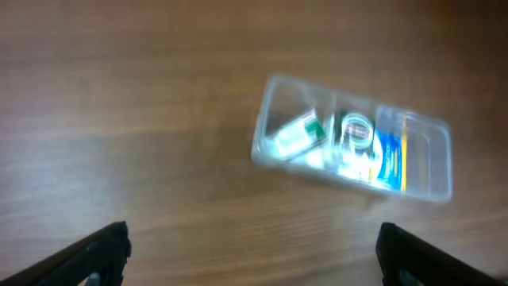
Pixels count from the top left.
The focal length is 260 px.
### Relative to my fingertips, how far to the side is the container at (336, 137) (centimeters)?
Taken left-right from the claw, the container at (336, 137) is located 13.8 centimeters right.

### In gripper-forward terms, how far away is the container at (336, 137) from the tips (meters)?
The along-axis distance from the fingertips to the container at (336, 137) works out to 0.329 meters.

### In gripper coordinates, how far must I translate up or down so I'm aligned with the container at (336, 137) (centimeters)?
The gripper's vertical error to the container at (336, 137), expressed in its own frame, is 11.2 centimeters down.

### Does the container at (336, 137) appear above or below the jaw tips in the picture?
In the picture, the container at (336, 137) is above the jaw tips.

